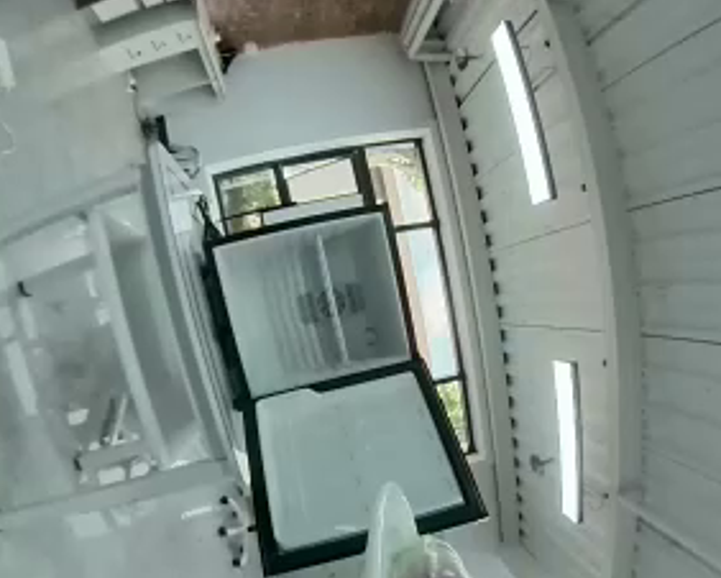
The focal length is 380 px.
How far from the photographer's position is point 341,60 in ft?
12.76

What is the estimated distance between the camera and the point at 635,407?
2048 millimetres

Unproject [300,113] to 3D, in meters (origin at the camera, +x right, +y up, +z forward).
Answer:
(-0.560, 1.700, 3.792)

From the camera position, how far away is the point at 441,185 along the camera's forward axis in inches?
161.62

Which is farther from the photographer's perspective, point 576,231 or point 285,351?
point 576,231

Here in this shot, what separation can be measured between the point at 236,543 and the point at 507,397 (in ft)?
10.10

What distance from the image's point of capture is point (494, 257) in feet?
12.73

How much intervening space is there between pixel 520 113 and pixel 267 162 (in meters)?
2.37

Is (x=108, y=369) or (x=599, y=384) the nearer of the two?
(x=108, y=369)

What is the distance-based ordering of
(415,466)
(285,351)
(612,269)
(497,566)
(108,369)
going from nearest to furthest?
(415,466) < (285,351) < (108,369) < (612,269) < (497,566)

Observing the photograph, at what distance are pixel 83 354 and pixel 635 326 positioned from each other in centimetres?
293.5

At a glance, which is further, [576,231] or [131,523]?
[576,231]

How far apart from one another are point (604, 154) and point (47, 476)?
10.043ft

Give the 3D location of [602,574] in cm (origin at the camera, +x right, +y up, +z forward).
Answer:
(194.2, -206.6, 213.3)

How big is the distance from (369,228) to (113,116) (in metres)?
2.62

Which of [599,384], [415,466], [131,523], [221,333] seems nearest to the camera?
[415,466]

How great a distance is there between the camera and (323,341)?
1.16 m

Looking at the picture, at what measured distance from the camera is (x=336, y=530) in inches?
24.89

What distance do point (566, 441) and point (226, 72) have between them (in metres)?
4.31

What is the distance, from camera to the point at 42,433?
1069mm

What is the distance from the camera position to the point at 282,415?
83.0 cm

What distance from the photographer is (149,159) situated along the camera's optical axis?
32.80 inches

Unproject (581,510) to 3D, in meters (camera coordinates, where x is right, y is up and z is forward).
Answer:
(1.601, -1.459, 2.181)
